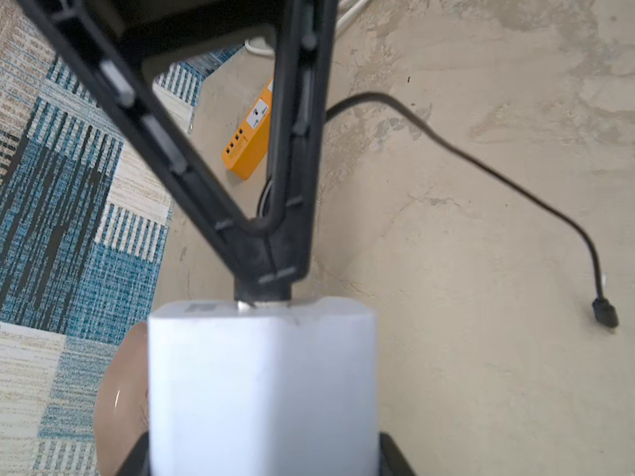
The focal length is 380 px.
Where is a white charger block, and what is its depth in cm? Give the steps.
Pixel: (263, 410)
Edges: (150, 442), (378, 437)
Size in the image = √((378 − 150)² + (442 − 437)²) = 228 px
Actual size ≈ 4.5 cm
Depth = focal length × actual size ÷ size in the image = 380 × 4.5 ÷ 228 = 7.5 cm
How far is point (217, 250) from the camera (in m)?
0.080
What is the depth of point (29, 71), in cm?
59.3
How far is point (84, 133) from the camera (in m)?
0.632
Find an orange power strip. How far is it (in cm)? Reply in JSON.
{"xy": [248, 147], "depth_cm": 50.7}
